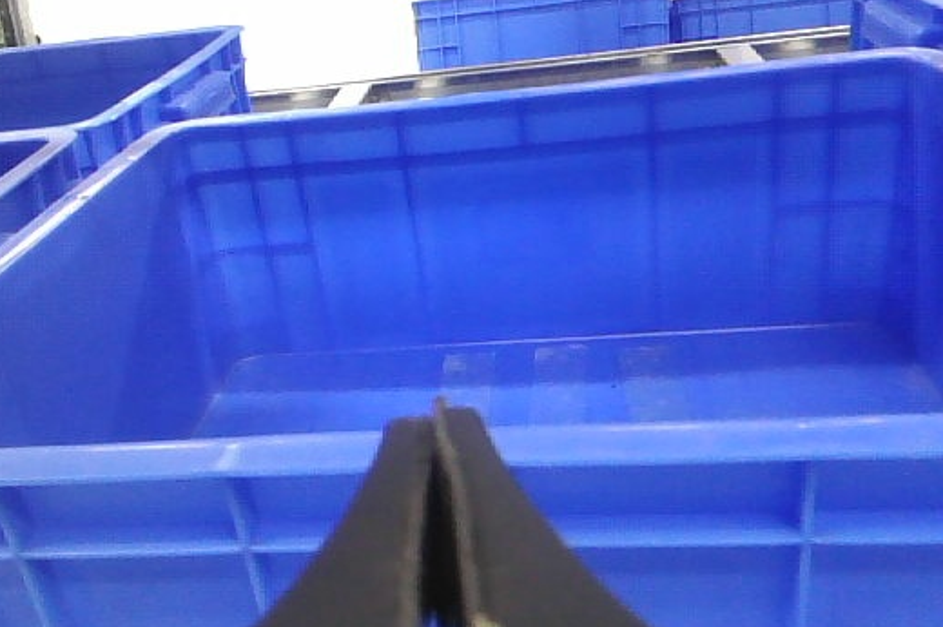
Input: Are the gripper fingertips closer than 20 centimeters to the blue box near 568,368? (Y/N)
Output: N.
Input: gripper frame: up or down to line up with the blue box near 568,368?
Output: Down.
